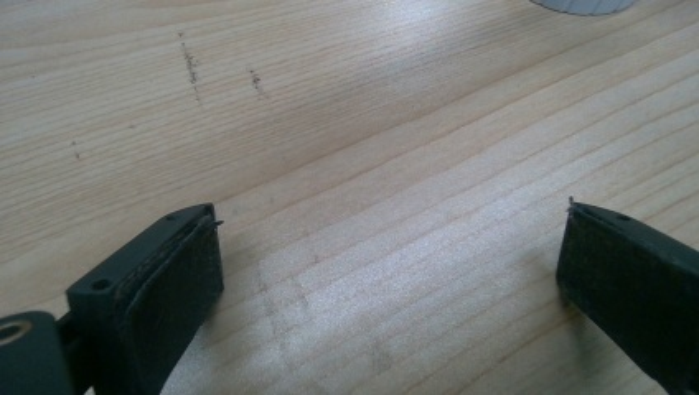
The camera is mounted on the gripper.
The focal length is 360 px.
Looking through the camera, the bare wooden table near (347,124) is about 12.3 centimeters away.
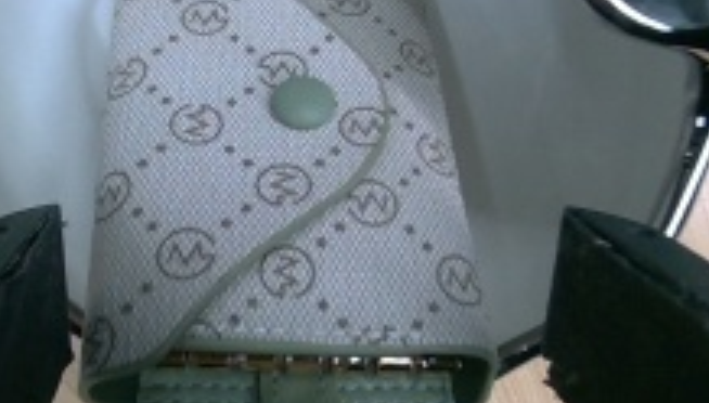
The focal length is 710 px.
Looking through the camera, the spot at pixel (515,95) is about 13.7 centimeters away.
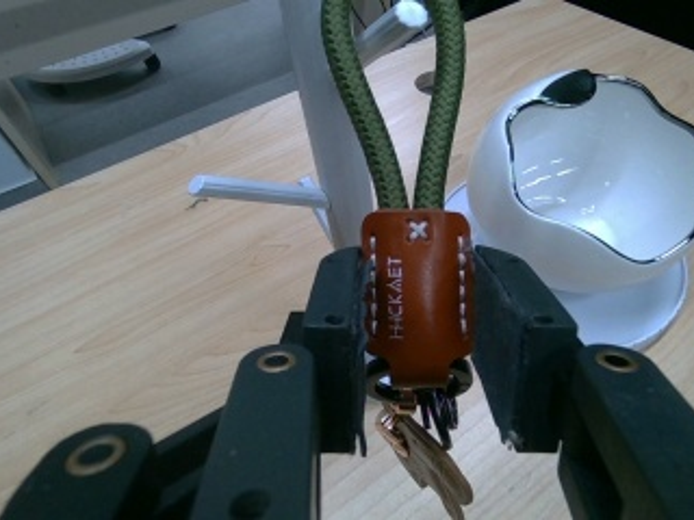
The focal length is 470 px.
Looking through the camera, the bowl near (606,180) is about 30.9 centimeters away.
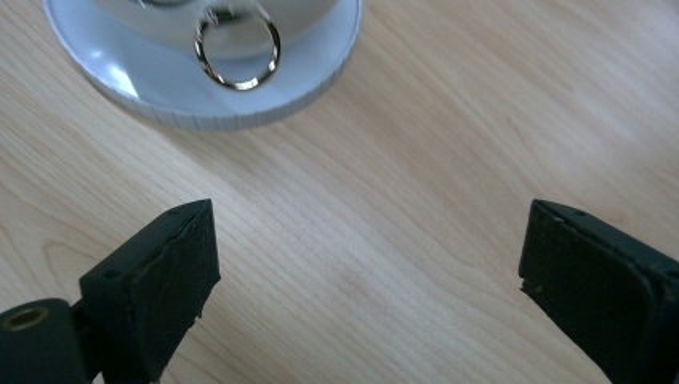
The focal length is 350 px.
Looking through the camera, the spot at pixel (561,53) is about 24.8 centimeters away.
